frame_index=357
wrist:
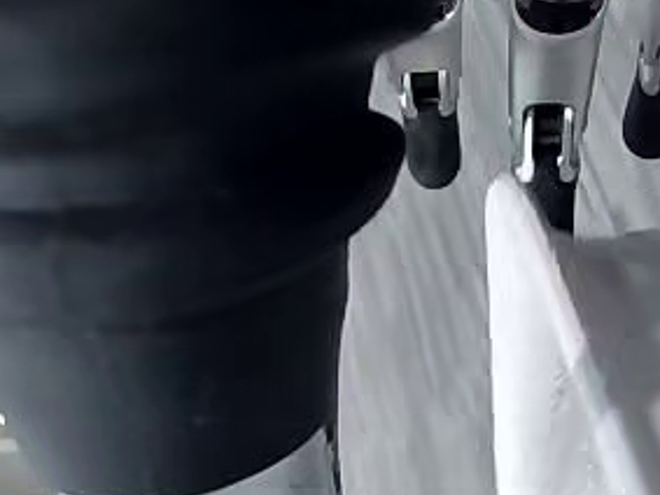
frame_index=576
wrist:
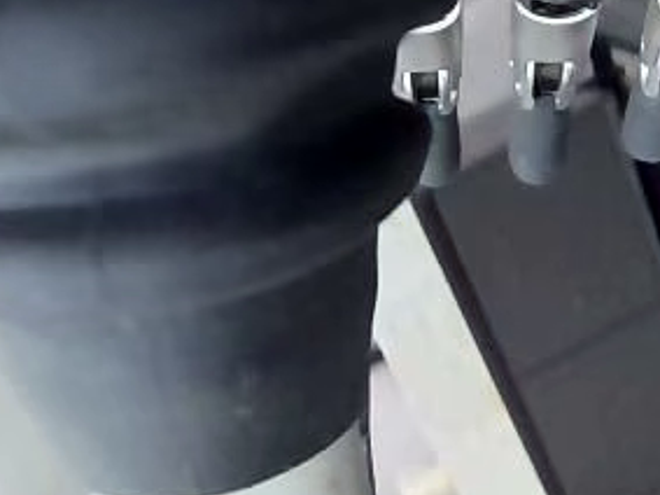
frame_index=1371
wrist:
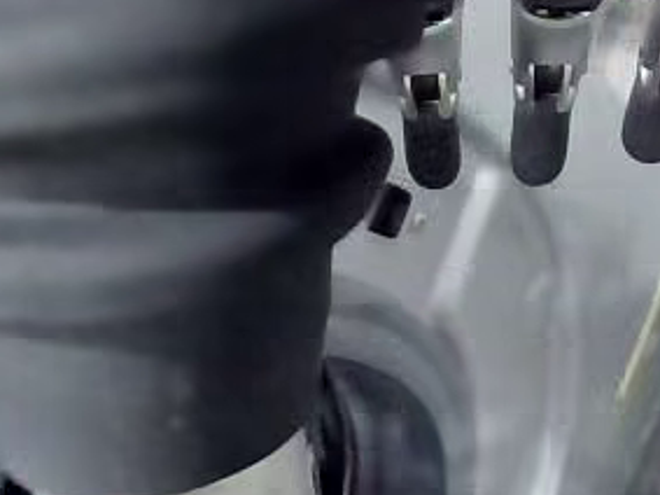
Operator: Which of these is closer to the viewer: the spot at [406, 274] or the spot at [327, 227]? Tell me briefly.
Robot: The spot at [327, 227].
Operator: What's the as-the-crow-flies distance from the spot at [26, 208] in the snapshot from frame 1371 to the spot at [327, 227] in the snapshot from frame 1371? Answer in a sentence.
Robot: I'd say 2.2 centimeters.
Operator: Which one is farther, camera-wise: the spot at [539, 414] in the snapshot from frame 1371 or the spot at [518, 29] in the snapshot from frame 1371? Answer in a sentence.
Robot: The spot at [539, 414] in the snapshot from frame 1371 is the more distant one.
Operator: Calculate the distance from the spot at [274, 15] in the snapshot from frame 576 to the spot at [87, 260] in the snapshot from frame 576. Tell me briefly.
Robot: Approximately 2.2 centimeters.
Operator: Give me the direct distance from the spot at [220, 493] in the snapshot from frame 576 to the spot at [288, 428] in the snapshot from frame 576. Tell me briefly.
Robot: Just about 0.9 centimeters.
